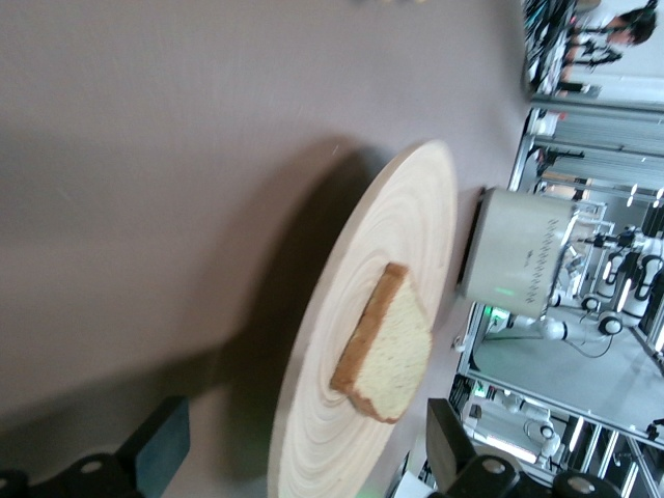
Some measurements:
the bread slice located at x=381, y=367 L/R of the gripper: right
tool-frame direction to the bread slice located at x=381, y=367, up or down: down
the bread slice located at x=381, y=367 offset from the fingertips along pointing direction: 112 millimetres
